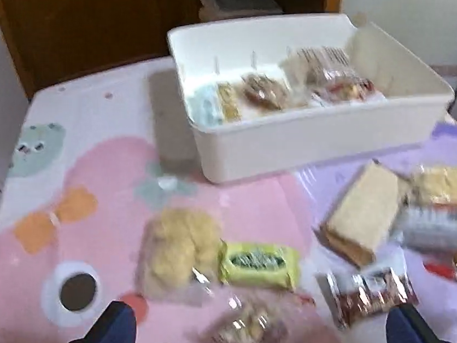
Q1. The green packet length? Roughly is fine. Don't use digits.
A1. seven centimetres

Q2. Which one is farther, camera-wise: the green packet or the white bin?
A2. the white bin

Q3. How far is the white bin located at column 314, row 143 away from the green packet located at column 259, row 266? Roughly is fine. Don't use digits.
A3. fourteen centimetres

